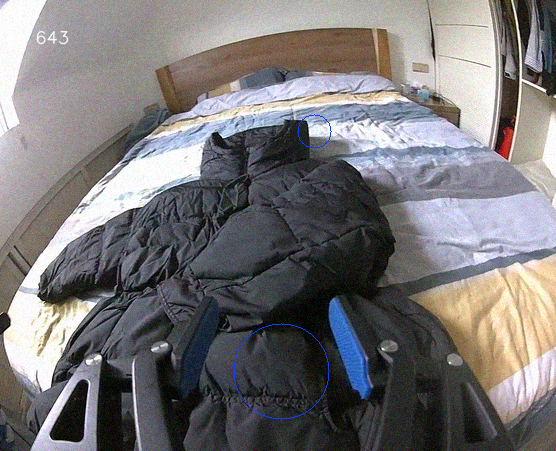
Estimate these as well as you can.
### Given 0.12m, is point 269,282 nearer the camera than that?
no

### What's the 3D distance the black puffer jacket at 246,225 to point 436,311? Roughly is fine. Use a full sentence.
The distance separating the black puffer jacket at 246,225 and point 436,311 is roughly 0.29m.

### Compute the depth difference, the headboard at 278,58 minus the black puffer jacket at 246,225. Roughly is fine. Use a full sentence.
From the viewpoint, the headboard at 278,58 is farther than the black puffer jacket at 246,225 by approximately 1.19m.

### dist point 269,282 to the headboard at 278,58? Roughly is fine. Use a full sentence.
The real-world distance between point 269,282 and the headboard at 278,58 is approximately 1.82m.

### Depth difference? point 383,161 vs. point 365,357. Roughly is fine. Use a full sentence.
Subtracting the depth of point 365,357 from that of point 383,161 gives 0.50m.

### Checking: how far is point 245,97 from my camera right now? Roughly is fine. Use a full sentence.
The camera sees point 245,97 at a depth of 1.43m.

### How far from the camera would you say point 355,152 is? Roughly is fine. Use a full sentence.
The distance from the camera to point 355,152 is 0.63m.

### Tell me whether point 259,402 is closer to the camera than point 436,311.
yes

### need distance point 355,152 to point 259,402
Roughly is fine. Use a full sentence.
Measured in 3D, the distance from point 355,152 to point 259,402 is 0.63m.

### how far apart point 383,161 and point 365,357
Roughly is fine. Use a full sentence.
Point 383,161 and point 365,357 are 0.59m apart.

